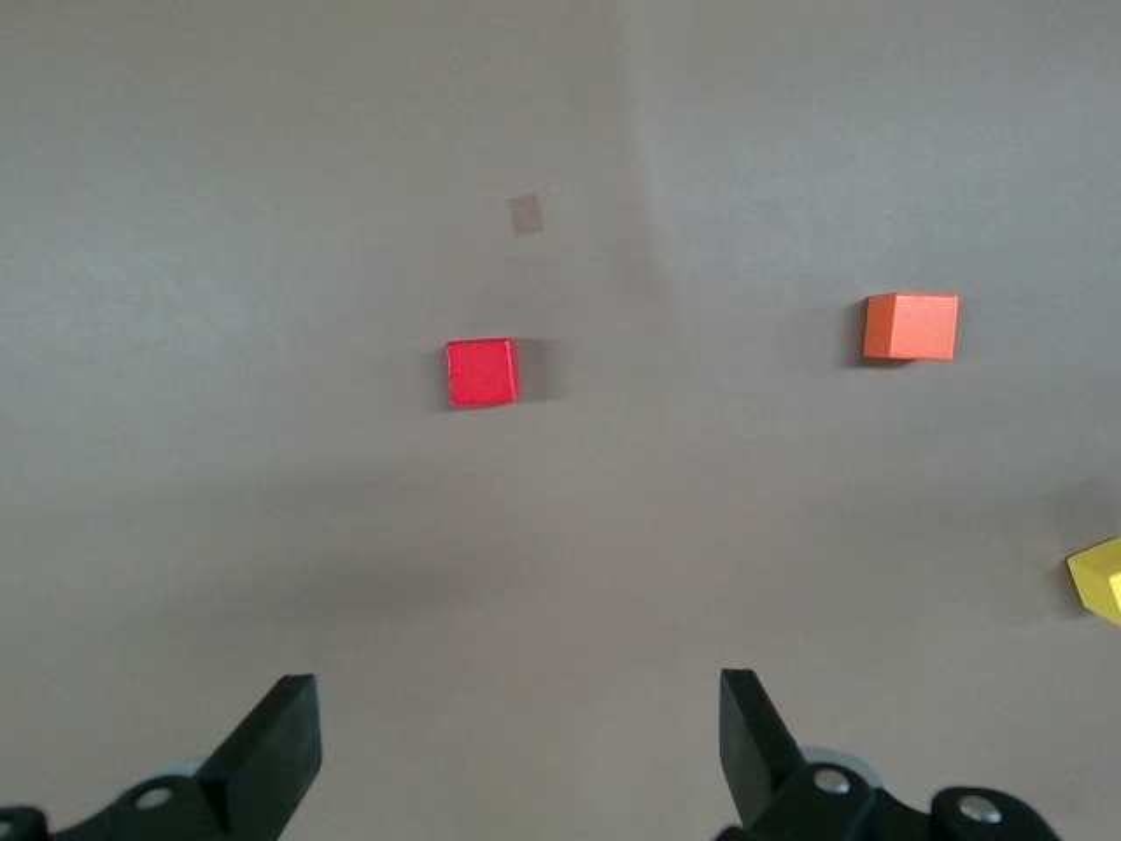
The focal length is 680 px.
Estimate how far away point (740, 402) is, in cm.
56.0
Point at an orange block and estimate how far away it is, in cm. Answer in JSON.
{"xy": [913, 325], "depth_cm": 50.6}
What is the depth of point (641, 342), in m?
0.55
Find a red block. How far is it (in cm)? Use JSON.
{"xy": [480, 363], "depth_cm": 51.5}
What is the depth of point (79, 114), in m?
0.53
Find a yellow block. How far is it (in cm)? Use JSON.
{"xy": [1095, 568], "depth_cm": 55.4}
